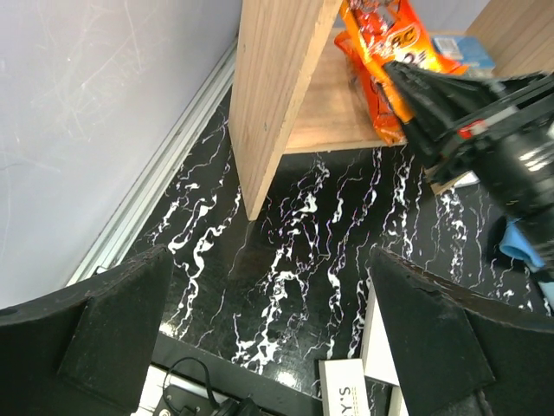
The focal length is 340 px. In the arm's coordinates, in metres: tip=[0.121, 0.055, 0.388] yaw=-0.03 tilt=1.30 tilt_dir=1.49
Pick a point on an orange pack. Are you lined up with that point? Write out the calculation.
Orange pack: at (383, 32)
Going straight down, the gripper lands at: (225, 332)
Offset right in the picture ≈ 0.095 m
Offset up in the picture ≈ 0.207 m
Picture right, in the arm's axes = (cos(yaw), sin(yaw)) = (cos(-0.03), sin(-0.03)) = (1.000, -0.030)
Picture up, in the arm's axes = (-sin(yaw), cos(yaw)) = (0.030, 1.000)
Move = offset right × picture right + offset up × picture up = 0.095 × (1.000, -0.030) + 0.207 × (0.030, 1.000) = (0.101, 0.204) m
Target = tip + move = (0.121, 0.055) + (0.101, 0.204) = (0.222, 0.259) m
Distance to move = √(0.101² + 0.204²) = 0.228 m
Lined up (within 0.02 m)? 0.228 ≥ 0.02, so no
